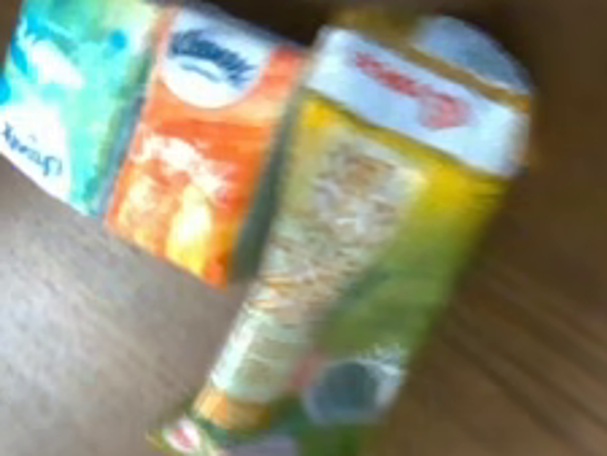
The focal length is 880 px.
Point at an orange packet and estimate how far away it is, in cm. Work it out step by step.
Location: (222, 82)
Opposite edges: (160, 255), (238, 22)
Size in pixels = √((238 − 160)² + (255 − 22)²) = 246 px
Physical size ≈ 7.4 cm
Depth = focal length × physical size / size in pixels = 880 × 7.4 / 246 = 26.5 cm
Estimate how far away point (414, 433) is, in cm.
27.0
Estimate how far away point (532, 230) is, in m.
0.24
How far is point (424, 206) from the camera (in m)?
0.21
